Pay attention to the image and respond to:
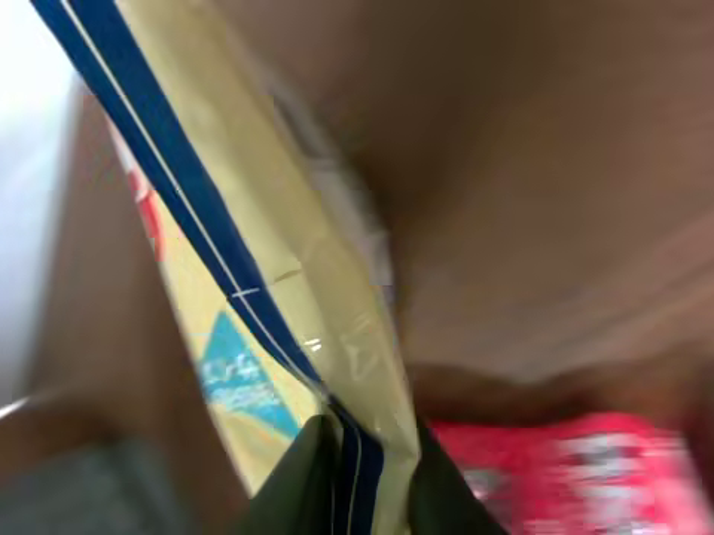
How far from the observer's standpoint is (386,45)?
0.740ft

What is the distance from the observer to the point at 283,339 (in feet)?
0.250

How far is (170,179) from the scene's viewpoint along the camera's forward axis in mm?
72

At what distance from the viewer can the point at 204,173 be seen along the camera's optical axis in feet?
0.227

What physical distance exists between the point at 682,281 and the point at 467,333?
3.76 inches

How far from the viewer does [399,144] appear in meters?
0.235

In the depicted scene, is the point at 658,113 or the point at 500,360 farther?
the point at 500,360

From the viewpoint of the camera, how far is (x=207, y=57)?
6.5 centimetres

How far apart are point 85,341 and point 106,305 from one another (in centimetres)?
10.3

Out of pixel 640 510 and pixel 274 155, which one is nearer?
pixel 274 155

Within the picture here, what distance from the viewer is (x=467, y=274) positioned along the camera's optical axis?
0.752 feet

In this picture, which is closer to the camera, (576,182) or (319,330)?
(319,330)

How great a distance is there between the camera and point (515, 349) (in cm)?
22.4

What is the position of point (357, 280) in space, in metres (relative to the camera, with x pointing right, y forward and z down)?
(0.000, 0.074, 0.002)

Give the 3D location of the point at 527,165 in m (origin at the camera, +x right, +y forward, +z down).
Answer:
(0.071, 0.198, -0.042)

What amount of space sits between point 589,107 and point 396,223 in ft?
0.343

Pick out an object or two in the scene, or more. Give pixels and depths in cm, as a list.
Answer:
- pouch (250, 283): 7.4 cm

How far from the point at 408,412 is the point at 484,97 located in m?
0.164
